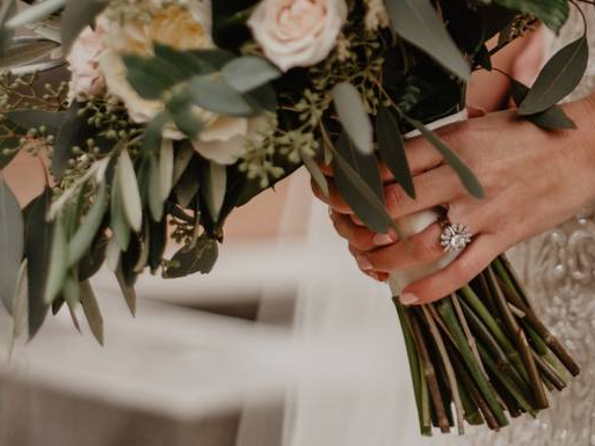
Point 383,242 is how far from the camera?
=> Roughly 76.3 centimeters.
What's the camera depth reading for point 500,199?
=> The camera is 76.3 centimeters from point 500,199.
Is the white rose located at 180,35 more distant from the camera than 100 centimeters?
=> Nope
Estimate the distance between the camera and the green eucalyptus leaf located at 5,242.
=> About 71.1 centimeters.
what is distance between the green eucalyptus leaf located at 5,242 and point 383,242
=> That's roughly 17.3 centimeters.
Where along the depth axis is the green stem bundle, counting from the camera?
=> It's about 79.6 centimeters away.
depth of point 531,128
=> Roughly 77.2 centimeters.
